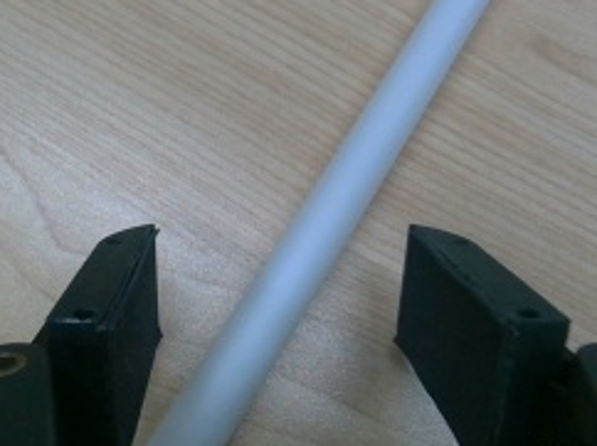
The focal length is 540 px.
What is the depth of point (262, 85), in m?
0.131
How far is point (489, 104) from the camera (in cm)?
13.1
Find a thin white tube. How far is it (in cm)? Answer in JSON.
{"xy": [188, 442], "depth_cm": 9.2}
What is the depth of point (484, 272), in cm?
7.7
